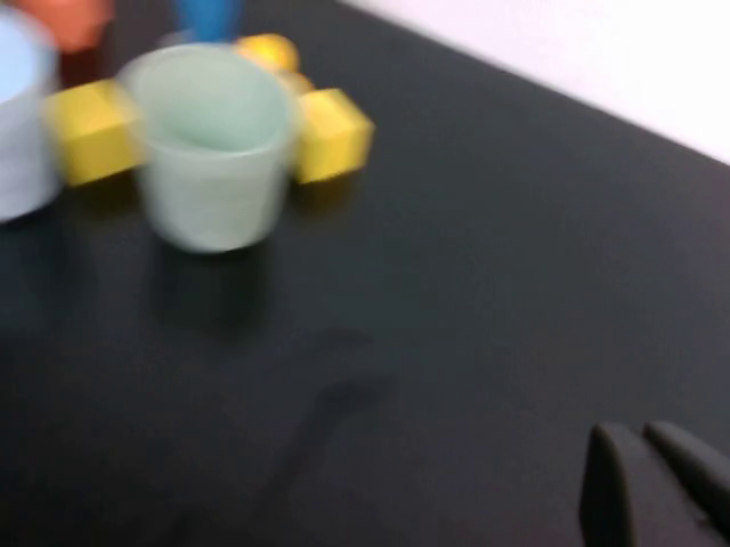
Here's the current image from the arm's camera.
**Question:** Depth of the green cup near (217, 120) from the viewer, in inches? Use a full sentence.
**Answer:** From the viewpoint of this photo, the green cup near (217, 120) is 15.4 in away.

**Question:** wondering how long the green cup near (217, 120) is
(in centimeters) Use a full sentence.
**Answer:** The object referred to as the green cup near (217, 120) is roughly 10.9 cm long.

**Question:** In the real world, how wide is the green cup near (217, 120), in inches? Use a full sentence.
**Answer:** Side to side, the width of the green cup near (217, 120) is about 3.0 in.

